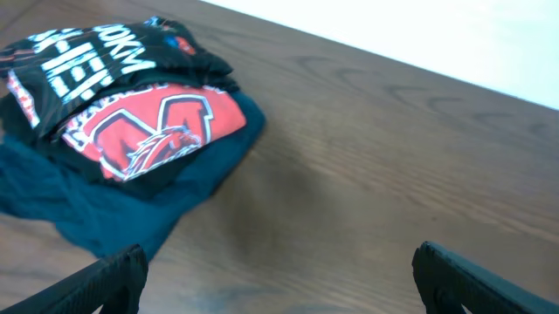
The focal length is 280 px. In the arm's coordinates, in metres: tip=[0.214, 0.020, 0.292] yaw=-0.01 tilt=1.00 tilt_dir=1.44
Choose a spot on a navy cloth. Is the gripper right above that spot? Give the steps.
Navy cloth: at (106, 221)
Spot straight below the gripper: (233, 305)
Gap right in the image ≈ -0.147 m
Gap up in the image ≈ 0.073 m
Image right, in the arm's axes = (cos(yaw), sin(yaw)) = (cos(-0.01), sin(-0.01)) = (1.000, -0.010)
Image up, in the arm's axes = (-sin(yaw), cos(yaw)) = (0.010, 1.000)
Move = gap right * image right + gap up * image up = -0.147 * (1.000, -0.010) + 0.073 * (0.010, 1.000) = (-0.146, 0.074) m
New position = tip + move = (0.214, 0.020) + (-0.146, 0.074) = (0.068, 0.094) m
Length of the move = sqrt((-0.146)^2 + 0.074^2) = 0.164 m
Lined up (within 0.02 m)? 0.164 >= 0.02, so no
